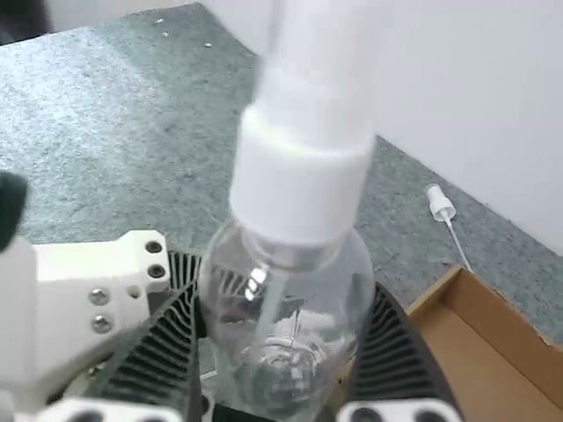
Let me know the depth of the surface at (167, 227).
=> 36.6 centimetres
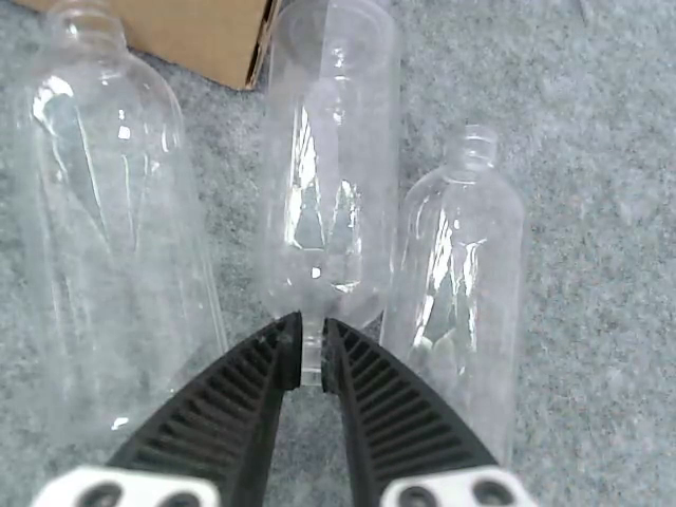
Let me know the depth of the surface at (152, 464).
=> 7.8 centimetres
